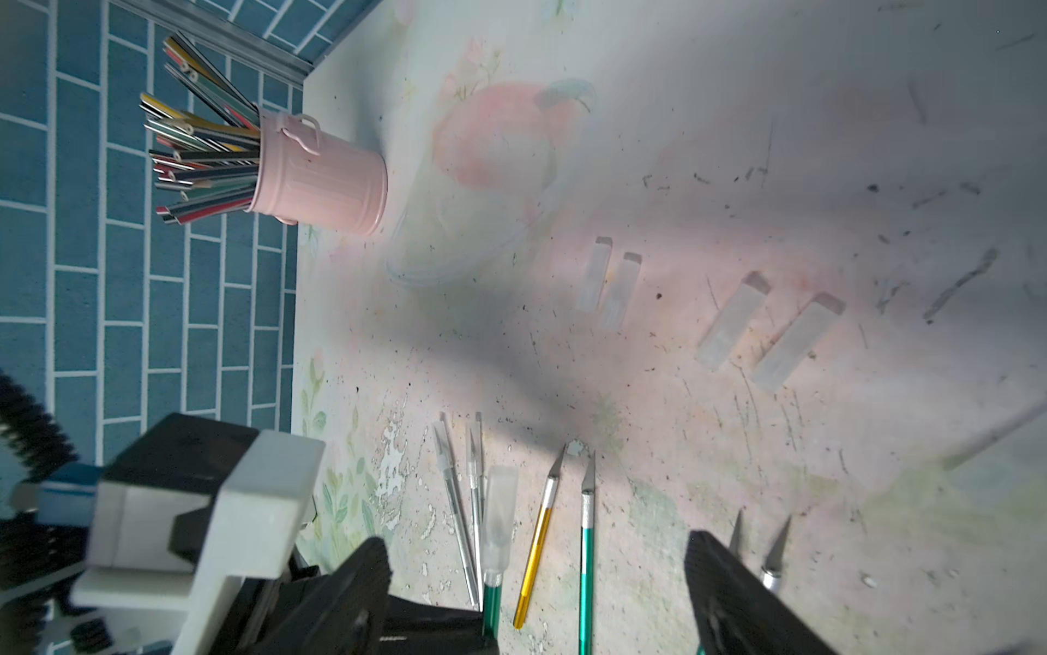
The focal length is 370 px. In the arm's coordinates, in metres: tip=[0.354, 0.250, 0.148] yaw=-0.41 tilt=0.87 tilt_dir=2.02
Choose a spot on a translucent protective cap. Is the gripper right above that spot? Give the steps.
Translucent protective cap: at (499, 508)
Spot straight below the gripper: (699, 457)
Error right in the image ≈ -0.142 m
Error up in the image ≈ -0.057 m
Image right, in the arm's axes = (cos(yaw), sin(yaw)) = (cos(-0.41), sin(-0.41)) = (0.917, -0.399)
Image up, in the arm's axes = (-sin(yaw), cos(yaw)) = (0.399, 0.917)
Move = error right * image right + error up * image up = -0.142 * (0.917, -0.399) + (-0.057) * (0.399, 0.917) = (-0.153, 0.004) m
New position = tip + move = (0.354, 0.250) + (-0.153, 0.004) = (0.201, 0.254) m
Distance to move = sqrt((-0.153)^2 + 0.004^2) = 0.153 m
Lined up (within 0.02 m)? 0.153 >= 0.02, so no
